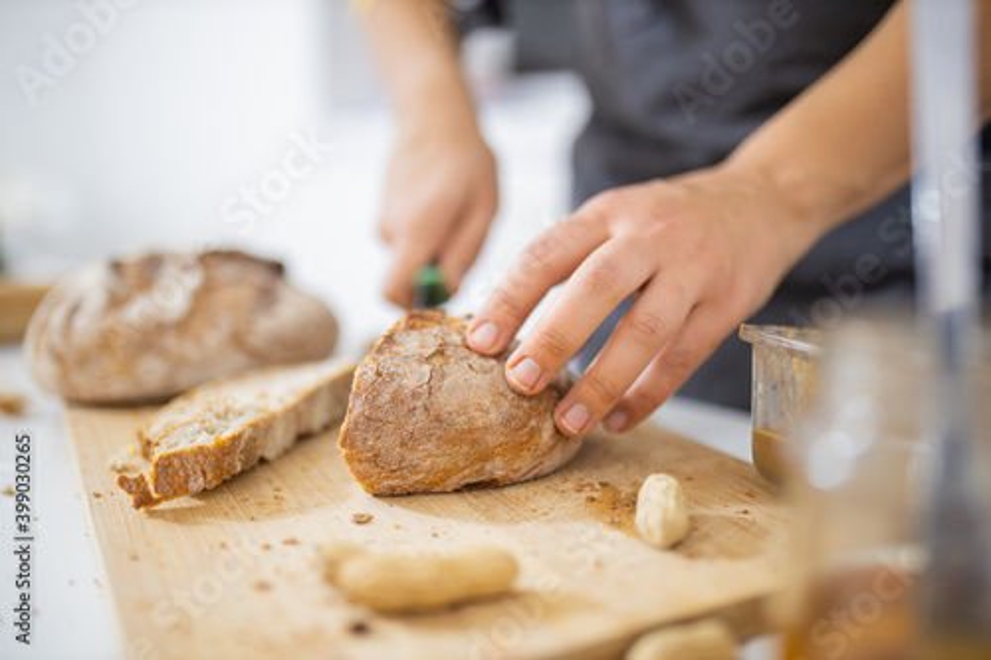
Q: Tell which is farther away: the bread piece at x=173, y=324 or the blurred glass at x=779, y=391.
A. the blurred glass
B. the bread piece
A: B
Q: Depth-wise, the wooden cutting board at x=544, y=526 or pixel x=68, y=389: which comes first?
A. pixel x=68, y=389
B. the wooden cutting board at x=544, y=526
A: B
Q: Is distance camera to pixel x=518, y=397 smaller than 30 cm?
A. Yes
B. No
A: B
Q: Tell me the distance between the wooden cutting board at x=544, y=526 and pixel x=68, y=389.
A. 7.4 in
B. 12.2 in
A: B
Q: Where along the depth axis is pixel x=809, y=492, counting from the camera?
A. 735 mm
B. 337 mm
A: B
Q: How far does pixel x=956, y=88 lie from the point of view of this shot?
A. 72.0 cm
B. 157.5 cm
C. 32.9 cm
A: C
